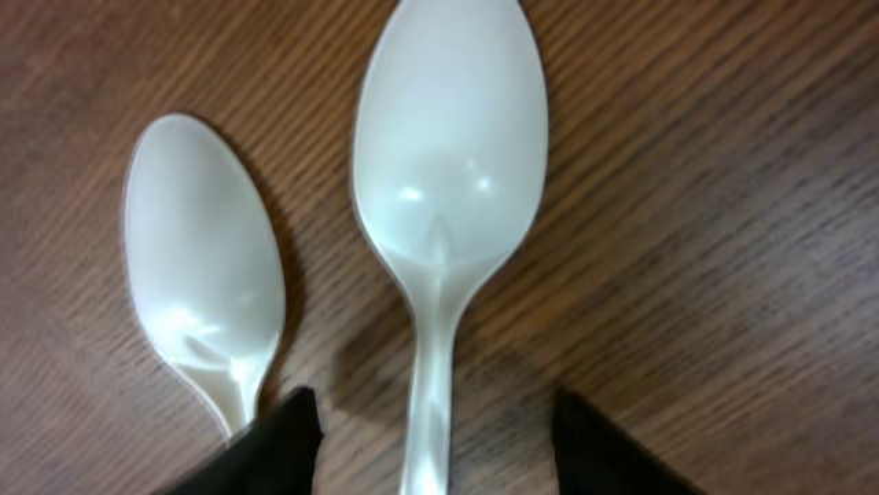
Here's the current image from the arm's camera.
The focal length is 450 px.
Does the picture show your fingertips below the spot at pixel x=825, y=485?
No.
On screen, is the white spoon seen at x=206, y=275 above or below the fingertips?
In the image, the white spoon seen at x=206, y=275 is above the fingertips.
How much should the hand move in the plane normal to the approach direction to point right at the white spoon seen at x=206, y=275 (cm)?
Move 5.0 cm left and 2.5 cm up.
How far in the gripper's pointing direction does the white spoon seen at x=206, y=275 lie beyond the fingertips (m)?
Close to 0.014 m.
